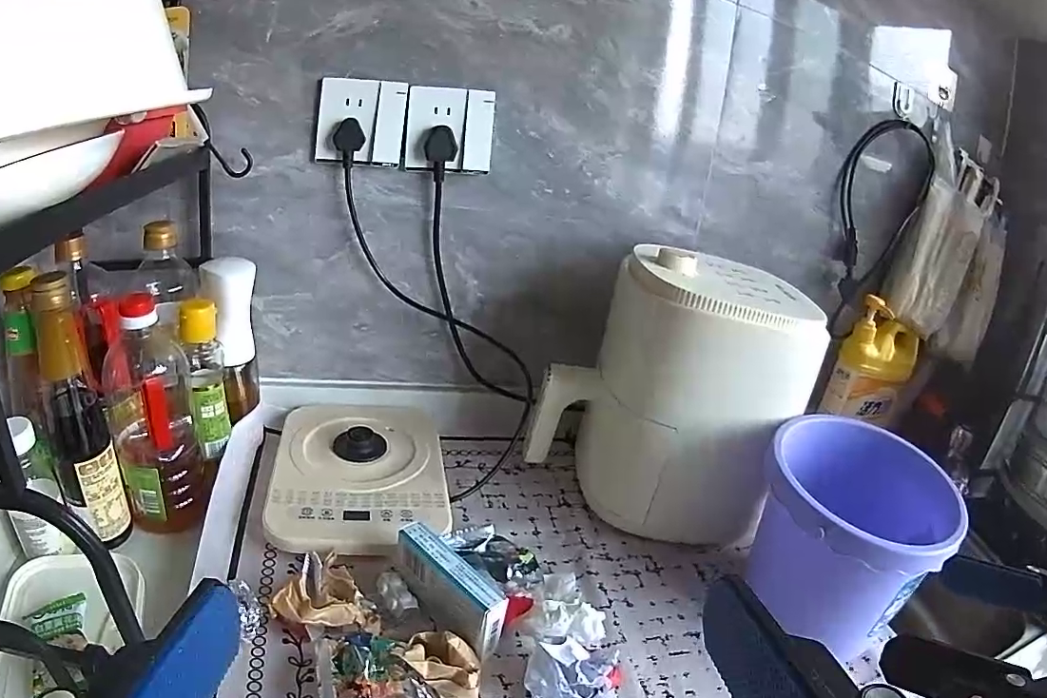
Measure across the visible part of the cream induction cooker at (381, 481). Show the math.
Real span ~ 17.1 cm
Opposite edges: (269, 477), (446, 484)
Span in pixels = sqrt((446 - 269)**2 + (484 - 477)**2) = 177 px
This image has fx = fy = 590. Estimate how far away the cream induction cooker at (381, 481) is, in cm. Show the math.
Depth = focal length * real span / span in pixels = 590 * 17.1 / 177 = 57.0 cm
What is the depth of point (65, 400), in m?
0.384
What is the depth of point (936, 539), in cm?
37.8
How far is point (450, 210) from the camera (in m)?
0.581
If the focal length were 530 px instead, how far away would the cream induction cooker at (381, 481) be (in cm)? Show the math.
Depth = focal length * real span / span in pixels = 530 * 17.1 / 177 = 51.2 cm
